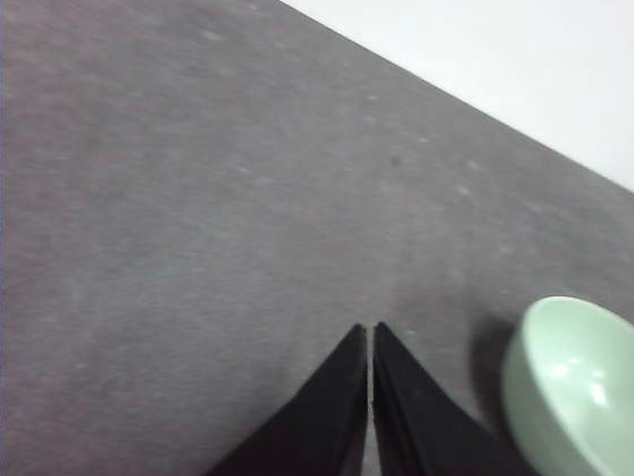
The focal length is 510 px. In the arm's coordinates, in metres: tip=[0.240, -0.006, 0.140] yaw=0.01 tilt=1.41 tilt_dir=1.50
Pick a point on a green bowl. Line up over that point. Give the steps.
Green bowl: pixel (601, 408)
Where the gripper would land: below the picture
Error right in the picture ≈ 0.214 m
Error up in the picture ≈ 0.131 m
Picture right, in the arm's axes = (cos(yaw), sin(yaw)) = (cos(0.01), sin(0.01)) = (1.000, 0.010)
Picture up, in the arm's axes = (-sin(yaw), cos(yaw)) = (-0.010, 1.000)
Move = error right * picture right + error up * picture up = 0.214 * (1.000, 0.010) + 0.131 * (-0.010, 1.000) = (0.213, 0.133) m
Target = tip + move = (0.240, -0.006) + (0.213, 0.133) = (0.453, 0.127) m
Distance to move = sqrt(0.213^2 + 0.133^2) = 0.251 m
Lined up to begin with (within 0.02 m)? 0.251 >= 0.02, so no
